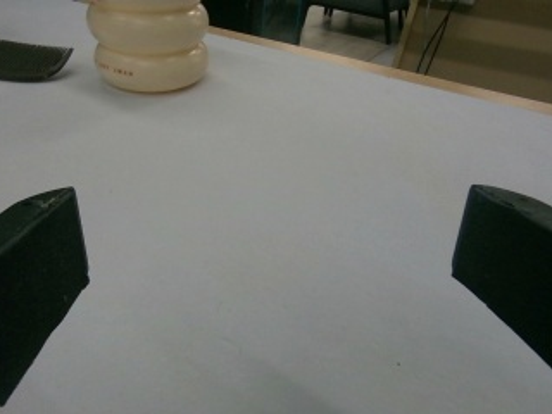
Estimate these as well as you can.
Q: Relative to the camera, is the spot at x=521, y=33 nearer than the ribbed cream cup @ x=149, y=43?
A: Nope
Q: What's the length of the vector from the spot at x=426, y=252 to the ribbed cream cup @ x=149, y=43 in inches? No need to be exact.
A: 10
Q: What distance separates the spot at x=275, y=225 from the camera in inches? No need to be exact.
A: 8
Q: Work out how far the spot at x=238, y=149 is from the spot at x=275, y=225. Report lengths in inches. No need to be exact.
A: 3
